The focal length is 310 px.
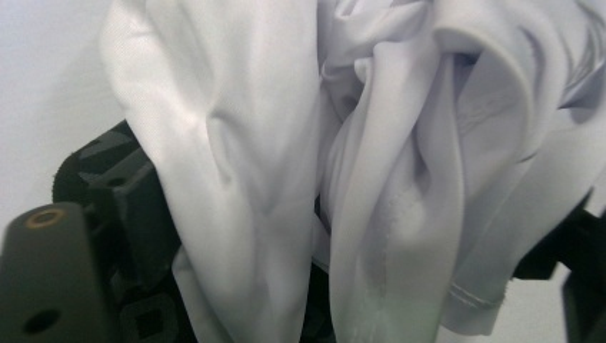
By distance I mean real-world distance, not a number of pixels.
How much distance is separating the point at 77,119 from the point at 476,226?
14.3 centimetres

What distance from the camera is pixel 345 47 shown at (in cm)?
7.0

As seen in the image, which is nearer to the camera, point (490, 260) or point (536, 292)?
point (490, 260)

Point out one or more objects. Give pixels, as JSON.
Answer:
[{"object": "cloth", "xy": [343, 165]}]

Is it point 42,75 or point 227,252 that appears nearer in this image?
point 227,252

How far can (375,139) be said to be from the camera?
60 mm

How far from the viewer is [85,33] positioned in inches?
5.09

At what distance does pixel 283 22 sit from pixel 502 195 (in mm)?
59

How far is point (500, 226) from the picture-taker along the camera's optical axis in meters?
0.064

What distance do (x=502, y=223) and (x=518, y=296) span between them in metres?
0.103

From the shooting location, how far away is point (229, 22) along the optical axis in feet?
0.216

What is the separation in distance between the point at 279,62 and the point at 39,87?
115 mm

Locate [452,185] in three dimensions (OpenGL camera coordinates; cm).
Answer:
(2.9, -0.3, -5.9)

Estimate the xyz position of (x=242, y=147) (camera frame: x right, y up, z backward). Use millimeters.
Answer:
(-13, 5, -68)

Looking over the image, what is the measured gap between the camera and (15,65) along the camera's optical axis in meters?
0.123

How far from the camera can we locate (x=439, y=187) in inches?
2.38

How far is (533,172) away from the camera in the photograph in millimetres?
61
